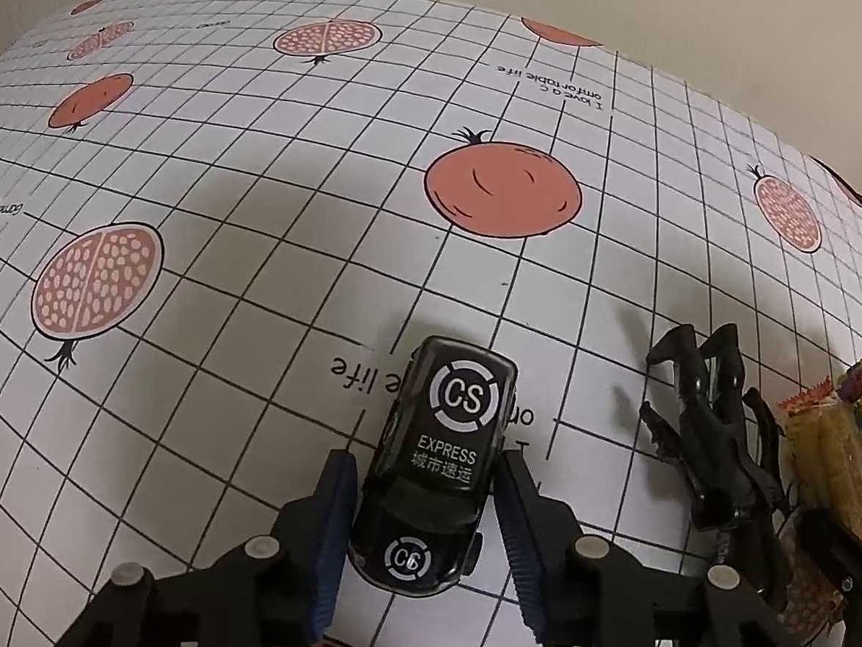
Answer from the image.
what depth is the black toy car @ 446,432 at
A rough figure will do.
10 cm
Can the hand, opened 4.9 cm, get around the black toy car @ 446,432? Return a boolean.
True
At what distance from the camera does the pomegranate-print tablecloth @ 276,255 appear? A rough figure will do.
16 cm
